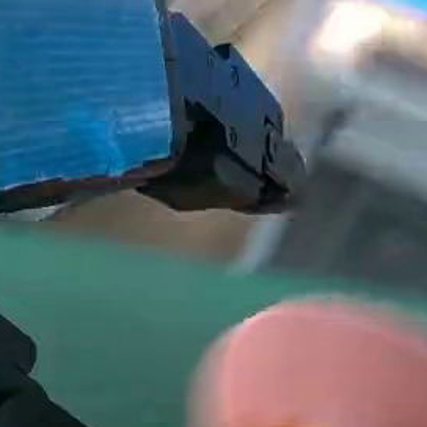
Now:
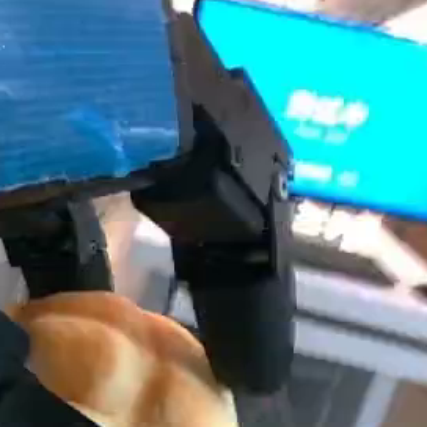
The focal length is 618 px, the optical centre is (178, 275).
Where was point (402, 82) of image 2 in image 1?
out of view
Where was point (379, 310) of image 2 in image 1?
out of view
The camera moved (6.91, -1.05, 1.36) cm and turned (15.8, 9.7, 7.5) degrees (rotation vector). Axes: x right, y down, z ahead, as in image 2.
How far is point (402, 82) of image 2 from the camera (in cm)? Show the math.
In image 1: out of view, so can't triangulate
Depth ≈ 121.6 cm
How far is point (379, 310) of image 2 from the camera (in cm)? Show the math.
In image 1: out of view, so can't triangulate
Depth ≈ 115.0 cm
